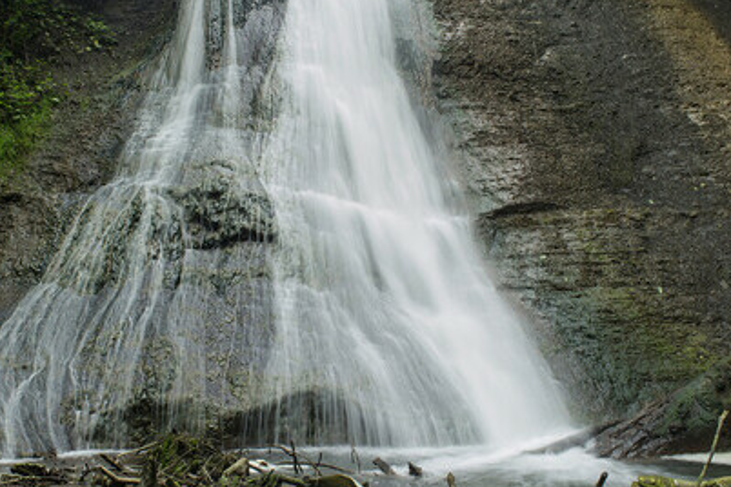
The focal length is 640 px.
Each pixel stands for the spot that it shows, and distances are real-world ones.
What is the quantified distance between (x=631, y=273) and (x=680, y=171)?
212cm

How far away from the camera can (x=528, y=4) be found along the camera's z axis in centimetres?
1145

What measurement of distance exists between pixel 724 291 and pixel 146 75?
8.95 meters

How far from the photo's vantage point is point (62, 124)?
9.31m

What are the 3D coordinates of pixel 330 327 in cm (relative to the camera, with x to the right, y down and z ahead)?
(-36, 84, 641)

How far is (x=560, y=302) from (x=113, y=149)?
6.43m

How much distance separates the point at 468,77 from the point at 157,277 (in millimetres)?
6196

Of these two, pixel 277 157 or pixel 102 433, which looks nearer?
pixel 102 433

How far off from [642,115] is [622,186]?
5.14ft

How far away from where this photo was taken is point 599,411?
21.5 ft

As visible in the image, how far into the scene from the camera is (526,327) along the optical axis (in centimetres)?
739

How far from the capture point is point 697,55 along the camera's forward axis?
34.4 ft

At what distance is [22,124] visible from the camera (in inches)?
355

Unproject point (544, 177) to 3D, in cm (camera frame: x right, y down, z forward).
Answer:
(246, -92, 897)

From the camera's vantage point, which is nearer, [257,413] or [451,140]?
[257,413]

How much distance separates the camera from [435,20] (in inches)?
443

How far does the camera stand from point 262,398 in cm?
555

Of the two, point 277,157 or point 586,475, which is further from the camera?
point 277,157

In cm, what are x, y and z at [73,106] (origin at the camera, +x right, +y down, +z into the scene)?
(-459, -216, 974)

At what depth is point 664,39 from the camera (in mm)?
10768

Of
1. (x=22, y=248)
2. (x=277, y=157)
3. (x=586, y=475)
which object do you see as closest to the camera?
(x=586, y=475)

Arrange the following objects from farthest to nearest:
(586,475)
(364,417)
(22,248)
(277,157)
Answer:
(277,157), (22,248), (364,417), (586,475)

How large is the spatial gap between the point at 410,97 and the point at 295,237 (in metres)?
4.15
